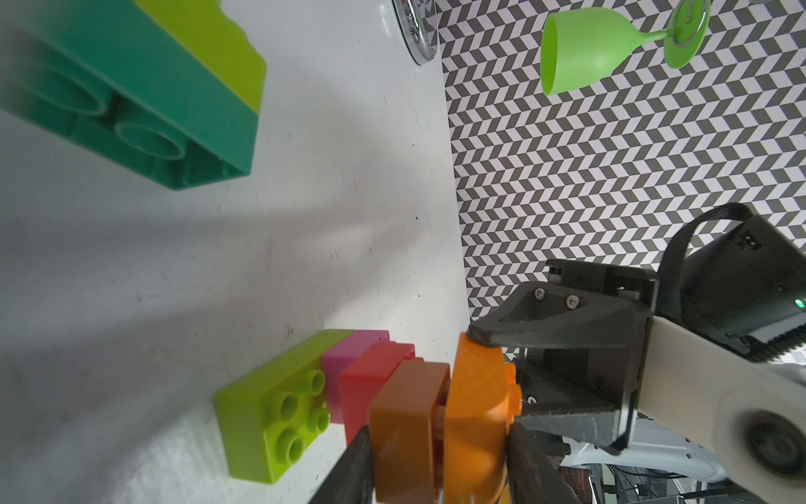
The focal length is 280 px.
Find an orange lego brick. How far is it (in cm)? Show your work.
Location: (407, 408)
Opposite edges: (370, 429), (442, 435)
Apparent span = √((442 − 370)² + (435 − 429)²) = 72 px
Actual span ≈ 2.0 cm
Distance from the camera = focal length × actual span ÷ apparent span = 280 × 2.0 ÷ 72 = 7.8 cm
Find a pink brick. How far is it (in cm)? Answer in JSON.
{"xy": [354, 345], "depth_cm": 13.2}
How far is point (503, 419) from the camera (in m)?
0.078
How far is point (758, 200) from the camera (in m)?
0.515
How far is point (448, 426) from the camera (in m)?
0.074
